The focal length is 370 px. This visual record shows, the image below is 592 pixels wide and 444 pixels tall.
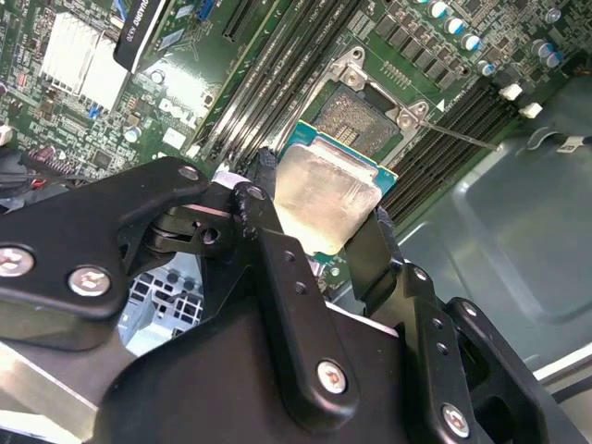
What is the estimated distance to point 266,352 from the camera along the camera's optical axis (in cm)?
6.8

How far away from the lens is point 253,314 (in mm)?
75

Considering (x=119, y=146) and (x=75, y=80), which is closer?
(x=75, y=80)

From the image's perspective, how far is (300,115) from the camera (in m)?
0.241

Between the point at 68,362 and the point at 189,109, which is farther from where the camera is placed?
the point at 189,109

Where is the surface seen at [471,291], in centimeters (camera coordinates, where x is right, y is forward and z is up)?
(10.5, 21.7, -4.2)

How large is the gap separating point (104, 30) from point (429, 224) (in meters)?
0.250

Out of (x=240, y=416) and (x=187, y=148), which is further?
(x=187, y=148)

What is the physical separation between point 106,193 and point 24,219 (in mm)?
19

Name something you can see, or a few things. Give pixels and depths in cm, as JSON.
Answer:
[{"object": "thin silvery lever rod", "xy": [468, 139], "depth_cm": 24.9}]

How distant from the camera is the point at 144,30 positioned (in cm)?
15.2

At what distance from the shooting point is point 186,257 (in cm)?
33.5

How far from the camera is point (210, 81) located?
0.231m

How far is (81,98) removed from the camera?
0.237 metres

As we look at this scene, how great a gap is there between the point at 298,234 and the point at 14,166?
247mm

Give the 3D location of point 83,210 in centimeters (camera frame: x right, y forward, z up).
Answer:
(-4.2, 7.4, 0.2)

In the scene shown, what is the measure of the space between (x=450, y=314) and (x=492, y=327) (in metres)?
0.012

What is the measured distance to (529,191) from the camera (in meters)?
0.219
